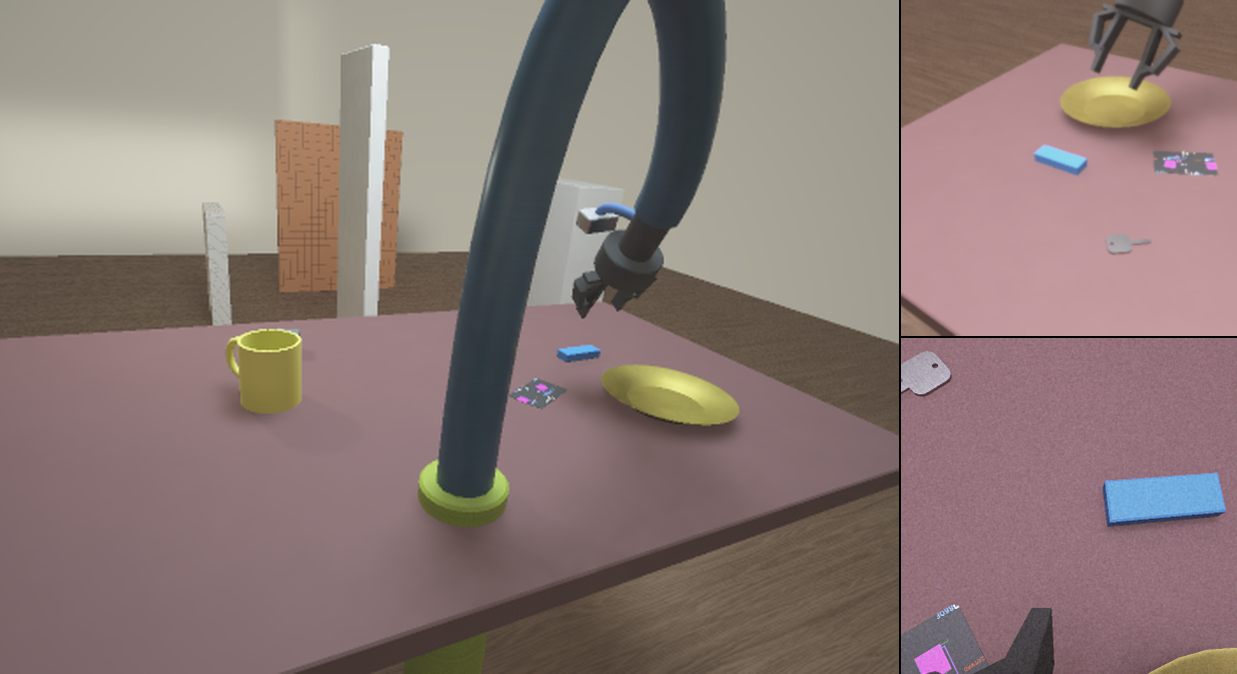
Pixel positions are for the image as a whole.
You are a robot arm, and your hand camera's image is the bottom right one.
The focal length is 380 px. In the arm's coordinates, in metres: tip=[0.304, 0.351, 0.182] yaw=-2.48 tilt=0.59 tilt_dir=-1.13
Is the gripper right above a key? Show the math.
Key: at (918, 377)
Where the gripper would land: (1102, 625)
Gap right in the image ≈ -0.123 m
Gap up in the image ≈ 0.151 m
Image right, in the arm's axes = (cos(yaw), sin(yaw)) = (cos(-2.48), sin(-2.48)) = (-0.789, -0.614)
Image up, in the arm's axes = (-sin(yaw), cos(yaw)) = (0.614, -0.789)
Move = gap right · image right + gap up · image up = -0.123 · (-0.789, -0.614) + 0.151 · (0.614, -0.789) = (0.190, -0.044) m
New position = tip + move = (0.304, 0.351) + (0.190, -0.044) = (0.494, 0.307) m
Distance to move = √(0.190² + (-0.044)²) = 0.195 m
Lined up (within 0.02 m)? 0.195 ≥ 0.02, so no
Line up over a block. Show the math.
Block: at (1162, 498)
Where the gripper would land: (1102, 625)
Gap right in the image ≈ 0.035 m
Gap up in the image ≈ 0.072 m
Image right, in the arm's axes = (cos(yaw), sin(yaw)) = (cos(-2.48), sin(-2.48)) = (-0.789, -0.614)
Image up, in the arm's axes = (-sin(yaw), cos(yaw)) = (0.614, -0.789)
Move = gap right · image right + gap up · image up = 0.035 · (-0.789, -0.614) + 0.072 · (0.614, -0.789) = (0.017, -0.078) m
New position = tip + move = (0.304, 0.351) + (0.017, -0.078) = (0.321, 0.273) m
Distance to move = √(0.017² + (-0.078)²) = 0.080 m
Lined up already (within 0.02 m)? 0.080 ≥ 0.02, so no
